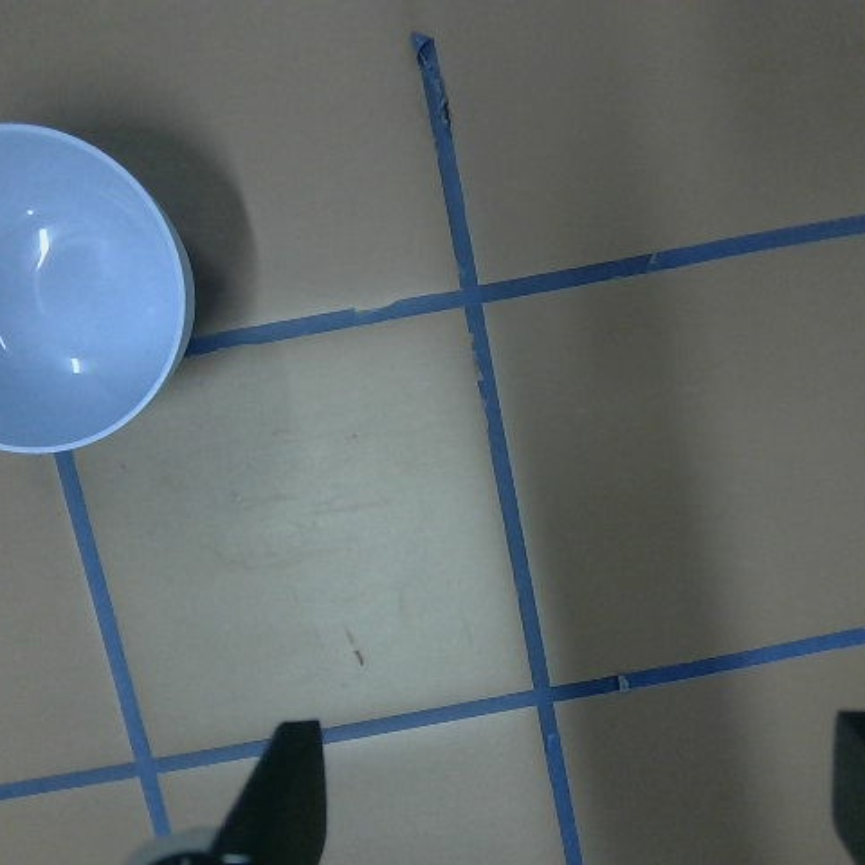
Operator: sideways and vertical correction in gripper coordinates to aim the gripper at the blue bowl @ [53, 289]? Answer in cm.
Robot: left by 25.6 cm; up by 10.3 cm
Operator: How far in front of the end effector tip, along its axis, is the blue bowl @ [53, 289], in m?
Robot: 0.294 m
